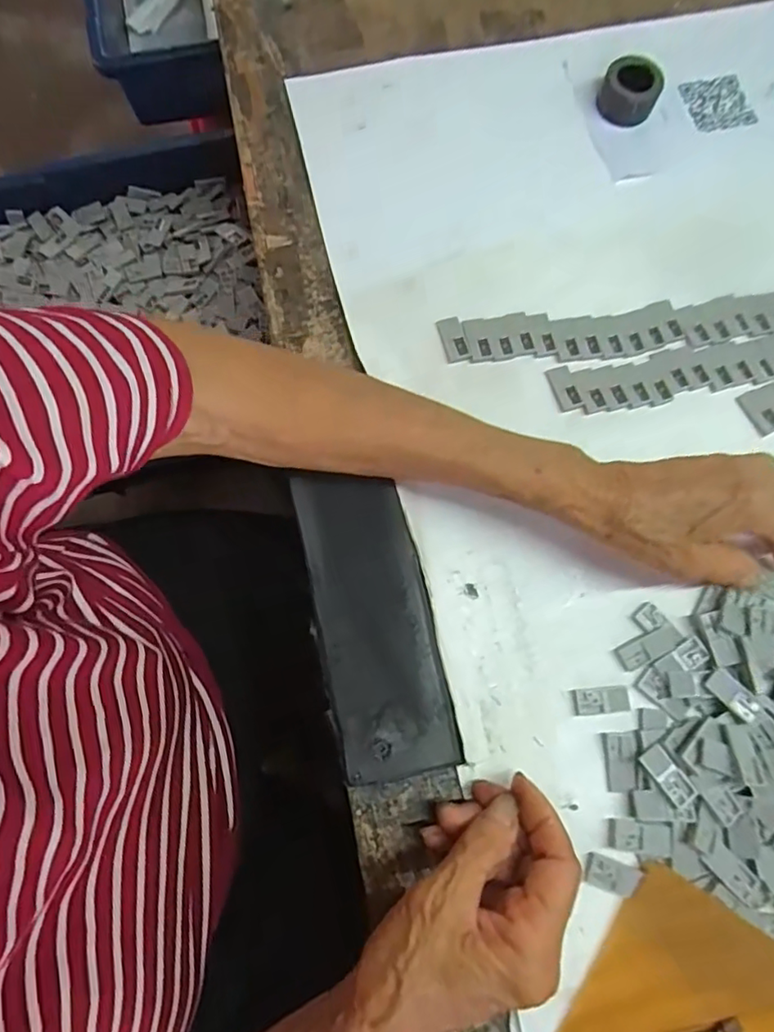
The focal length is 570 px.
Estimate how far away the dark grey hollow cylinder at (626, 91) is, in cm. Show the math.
Edge pixels: (645, 57), (611, 125)
Real span: about 5.0 cm
Span in pixels = sqrt((645 - 611)^2 + (125 - 57)^2) = 76 px
Depth = focal length * real span / span in pixels = 570 * 5.0 / 76 = 37.5 cm
